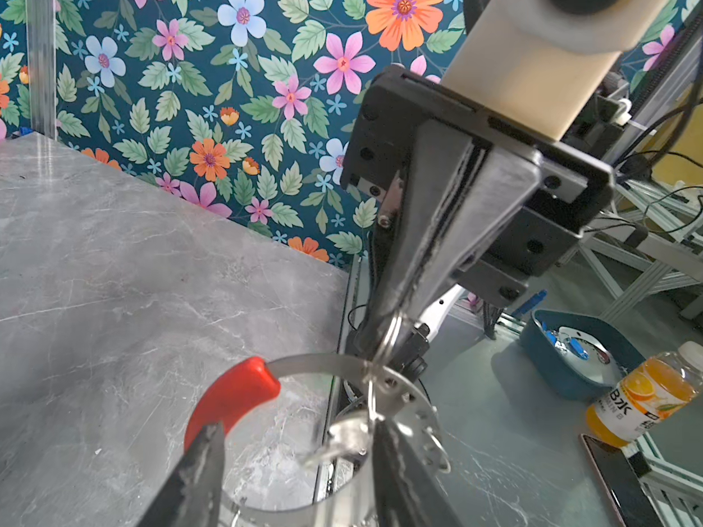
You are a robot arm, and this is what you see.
### how much left or right till im lined up with the red sleeve
a) 2.2 centimetres to the right
b) 2.2 centimetres to the left
b) 2.2 centimetres to the left

### Forward gap along the gripper's pointing direction between gripper tips and the red sleeve?
a) 1.4 centimetres
b) 3.0 centimetres
c) 6.6 centimetres
b) 3.0 centimetres

